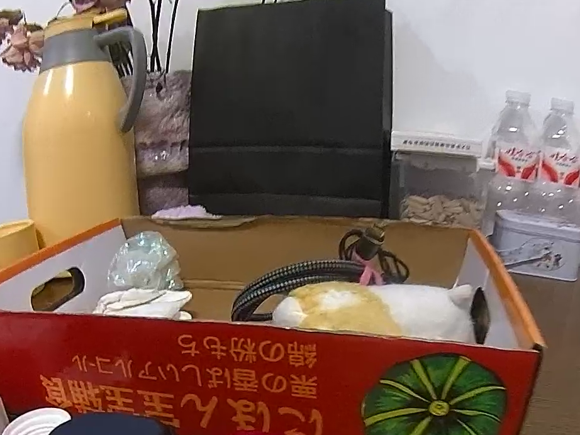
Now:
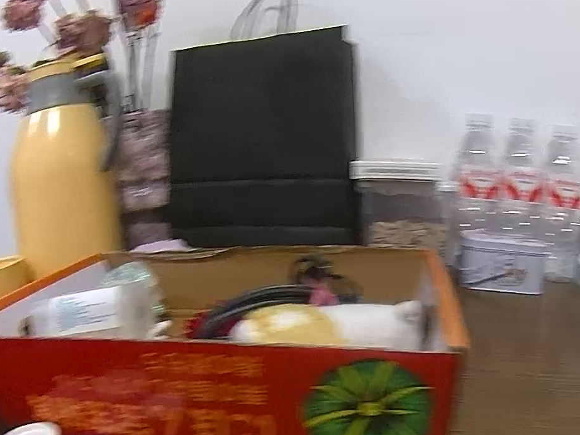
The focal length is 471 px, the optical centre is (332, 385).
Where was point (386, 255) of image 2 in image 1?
[432, 233]
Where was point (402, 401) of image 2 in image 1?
[472, 401]
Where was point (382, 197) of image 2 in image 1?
[418, 170]
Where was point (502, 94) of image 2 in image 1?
[542, 73]
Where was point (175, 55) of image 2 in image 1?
[203, 14]
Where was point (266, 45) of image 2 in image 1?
[301, 8]
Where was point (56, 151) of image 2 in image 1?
[72, 110]
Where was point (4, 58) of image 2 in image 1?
[17, 16]
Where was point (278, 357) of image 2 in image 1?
[339, 346]
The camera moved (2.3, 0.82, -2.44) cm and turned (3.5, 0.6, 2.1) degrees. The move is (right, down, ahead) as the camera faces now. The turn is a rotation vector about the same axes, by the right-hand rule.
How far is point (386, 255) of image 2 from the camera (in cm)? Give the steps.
Same point in image 1: (432, 233)
Lens distortion: too large to triangulate
Depth ≈ 38.9 cm
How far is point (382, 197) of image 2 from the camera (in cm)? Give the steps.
Same point in image 1: (418, 170)
Lens distortion: too large to triangulate
Depth ≈ 51.8 cm
